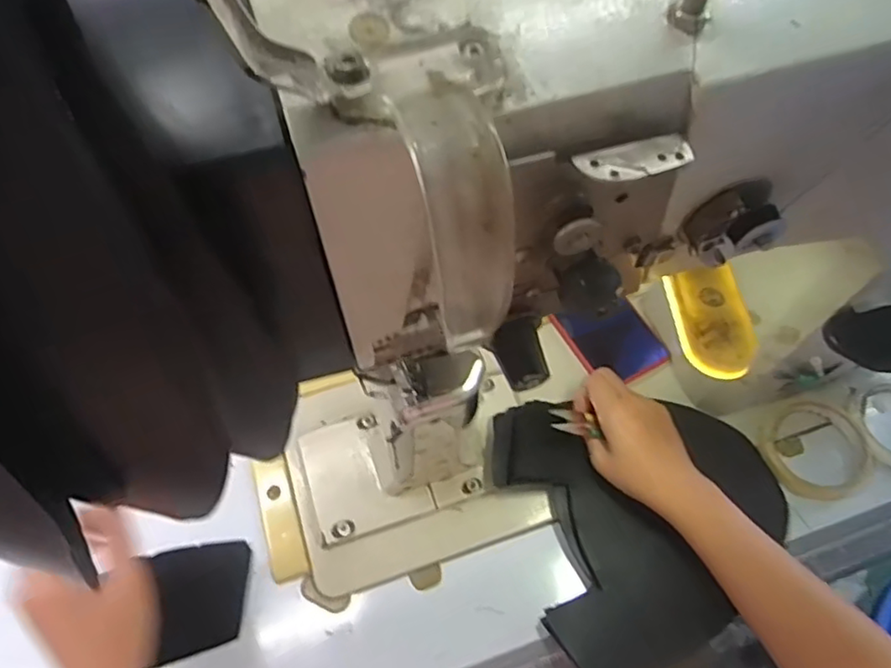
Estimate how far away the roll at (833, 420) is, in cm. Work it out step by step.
Edges: (761, 450), (871, 450)
Physical size ≈ 9.7 cm
Size in pixels = 871 − 761 = 110 px
Focal length ≈ 640 px
Depth = focal length × physical size / size in pixels = 640 × 9.7 / 110 = 56.4 cm
